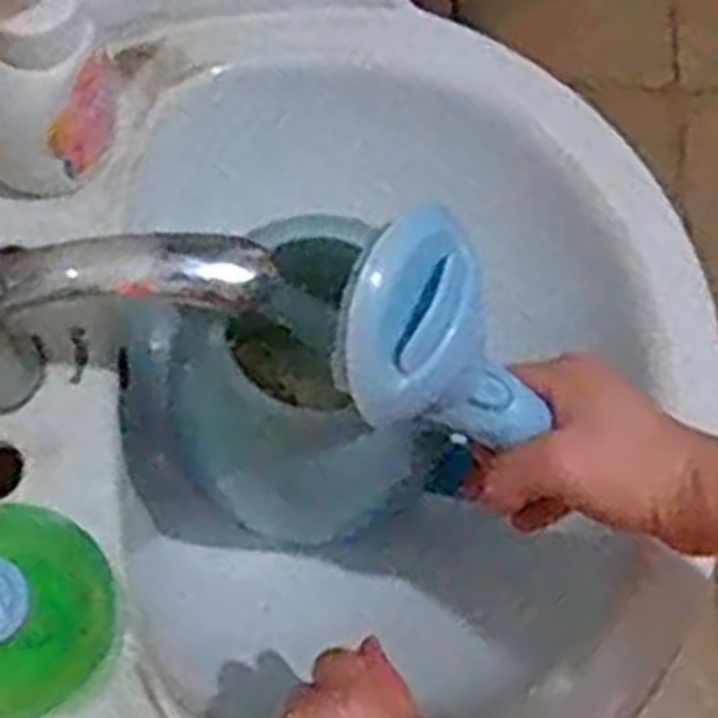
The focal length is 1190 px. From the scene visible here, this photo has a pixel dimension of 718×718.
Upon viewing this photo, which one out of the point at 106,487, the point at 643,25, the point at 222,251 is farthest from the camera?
the point at 643,25

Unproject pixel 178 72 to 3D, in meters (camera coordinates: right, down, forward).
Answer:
(-0.103, -0.164, 0.667)

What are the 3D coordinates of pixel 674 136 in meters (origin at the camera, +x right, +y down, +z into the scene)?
(0.446, -0.317, 1.729)

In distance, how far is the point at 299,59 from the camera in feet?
2.261

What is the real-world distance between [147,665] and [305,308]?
186 mm

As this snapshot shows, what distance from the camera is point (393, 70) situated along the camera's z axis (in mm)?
699

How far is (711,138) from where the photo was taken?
1.747 metres

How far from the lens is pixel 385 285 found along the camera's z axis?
1.393 ft

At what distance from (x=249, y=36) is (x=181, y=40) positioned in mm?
41

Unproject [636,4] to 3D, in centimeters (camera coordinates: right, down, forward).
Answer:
(40.7, -52.3, 177.4)

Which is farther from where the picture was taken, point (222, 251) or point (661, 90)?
point (661, 90)

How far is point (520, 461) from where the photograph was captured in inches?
19.66

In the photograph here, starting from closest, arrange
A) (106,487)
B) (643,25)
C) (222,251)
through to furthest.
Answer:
(222,251), (106,487), (643,25)

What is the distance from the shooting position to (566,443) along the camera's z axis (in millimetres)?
497

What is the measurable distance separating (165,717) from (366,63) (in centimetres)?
38.2

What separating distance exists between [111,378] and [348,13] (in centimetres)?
25.9

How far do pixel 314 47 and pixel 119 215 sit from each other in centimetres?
16.2

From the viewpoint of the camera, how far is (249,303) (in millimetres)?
483

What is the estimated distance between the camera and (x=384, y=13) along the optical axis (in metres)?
0.686

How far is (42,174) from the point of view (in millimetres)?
585

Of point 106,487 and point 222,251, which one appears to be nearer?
point 222,251

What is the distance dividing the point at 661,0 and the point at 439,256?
1.461 metres

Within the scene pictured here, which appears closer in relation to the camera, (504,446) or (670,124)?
(504,446)
